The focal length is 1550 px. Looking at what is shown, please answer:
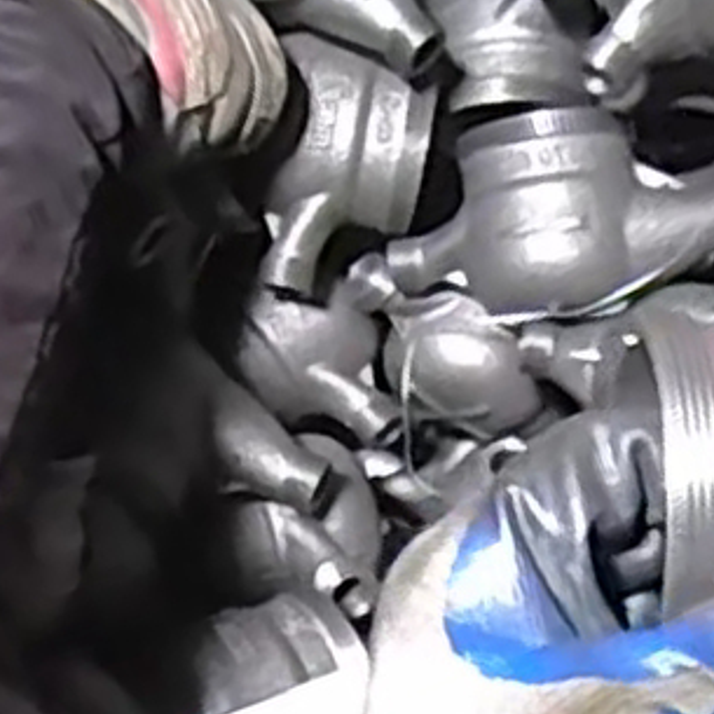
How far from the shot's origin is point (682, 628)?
26.1cm

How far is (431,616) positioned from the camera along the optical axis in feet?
0.888

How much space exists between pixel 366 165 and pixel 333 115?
25 mm

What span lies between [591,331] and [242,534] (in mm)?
171

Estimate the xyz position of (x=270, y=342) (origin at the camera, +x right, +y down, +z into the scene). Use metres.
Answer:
(-0.039, -0.006, 0.698)

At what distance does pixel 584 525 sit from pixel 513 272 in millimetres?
382

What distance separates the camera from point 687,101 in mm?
679

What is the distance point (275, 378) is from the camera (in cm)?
70.1

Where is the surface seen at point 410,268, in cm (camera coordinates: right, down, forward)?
(2.4, -3.9, 68.0)

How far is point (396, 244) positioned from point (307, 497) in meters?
0.121

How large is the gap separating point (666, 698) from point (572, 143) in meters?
0.423

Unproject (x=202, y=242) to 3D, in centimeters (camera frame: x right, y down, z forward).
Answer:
(-6.8, -5.0, 68.7)

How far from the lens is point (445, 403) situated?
71.9cm

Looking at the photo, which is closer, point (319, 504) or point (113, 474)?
point (113, 474)

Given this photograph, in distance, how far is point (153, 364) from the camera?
0.621 metres

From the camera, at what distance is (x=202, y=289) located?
0.689 m

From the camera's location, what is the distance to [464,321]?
0.702 metres

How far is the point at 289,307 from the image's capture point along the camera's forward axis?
2.292 ft

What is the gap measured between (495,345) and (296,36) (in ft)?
0.536
